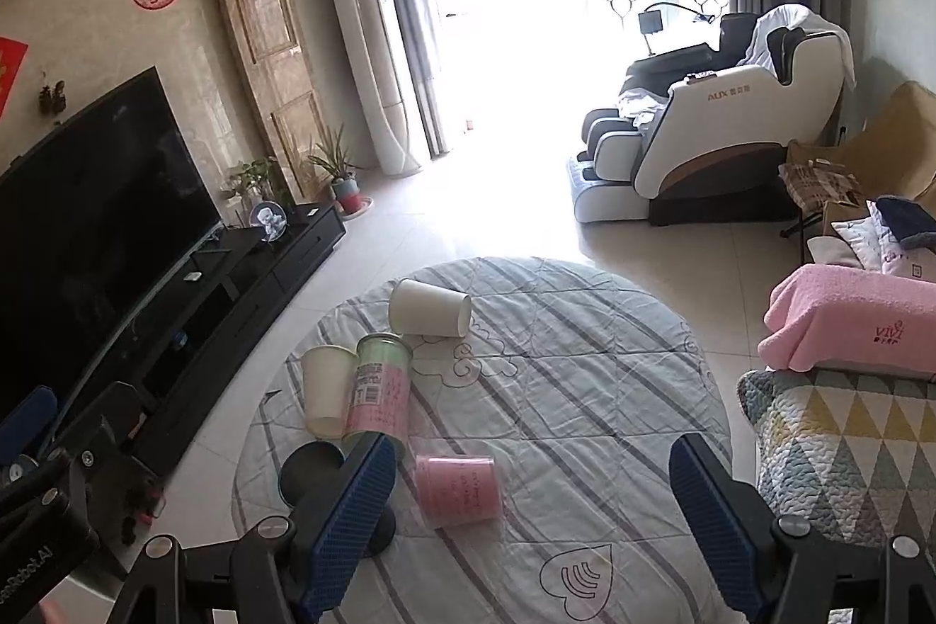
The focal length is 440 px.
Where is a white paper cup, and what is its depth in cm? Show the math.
Location: (422, 309)
Edge pixels: (428, 335), (432, 285)
Span in pixels = √((432 − 428)² + (335 − 285)²) = 50 px
Real span ≈ 5.9 cm
Distance = focal length × real span ÷ span in pixels = 440 × 5.9 ÷ 50 = 51.9 cm
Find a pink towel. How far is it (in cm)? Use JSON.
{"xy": [827, 312], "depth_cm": 71.0}
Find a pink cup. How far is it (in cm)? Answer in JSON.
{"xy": [457, 491], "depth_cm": 33.9}
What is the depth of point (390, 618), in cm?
30.3
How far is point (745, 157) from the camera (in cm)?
160.4
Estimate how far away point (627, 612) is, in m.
0.294
